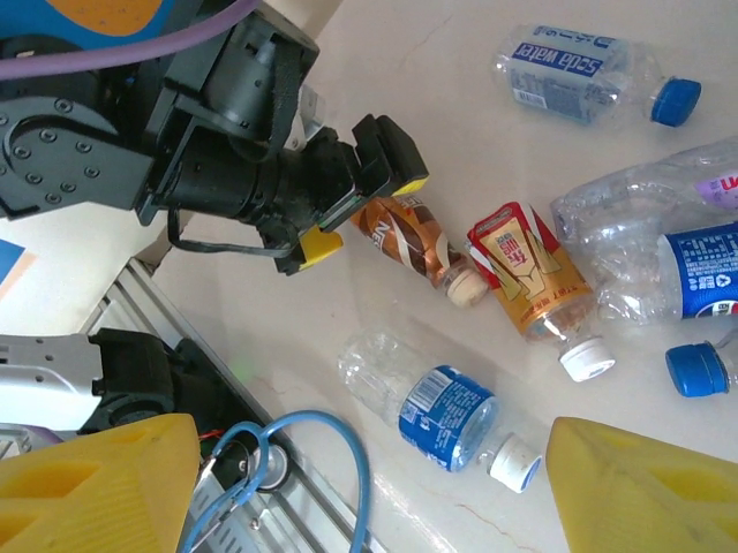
Input: How far sideways must you move the gripper to be aligned with the orange-labelled bottle seen at x=525, y=271, in inches? Roughly is fine.
Output: 4 right
Input: Is the gripper going to be short of the orange-labelled bottle seen at x=525, y=271 even after moving 20 in in the direction it points?
Output: no
